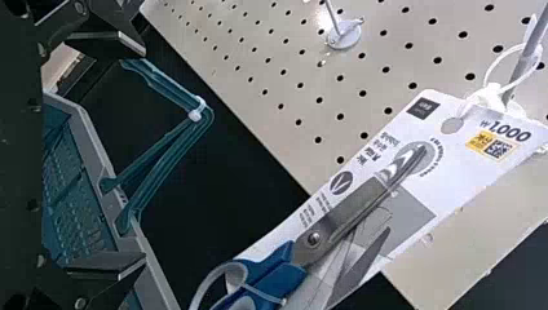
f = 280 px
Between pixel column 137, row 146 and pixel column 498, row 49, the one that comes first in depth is pixel column 498, row 49.
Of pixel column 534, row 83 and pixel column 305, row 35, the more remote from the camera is pixel column 305, row 35.
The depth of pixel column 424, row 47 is 0.242 metres.
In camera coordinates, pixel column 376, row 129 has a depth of 0.238 metres.
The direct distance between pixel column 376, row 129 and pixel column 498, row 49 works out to 0.111 metres.
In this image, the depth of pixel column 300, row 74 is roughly 0.291 metres.
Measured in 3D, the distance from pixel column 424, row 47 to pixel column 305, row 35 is 0.121 metres.
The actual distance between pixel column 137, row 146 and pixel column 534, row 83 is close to 0.441 metres.
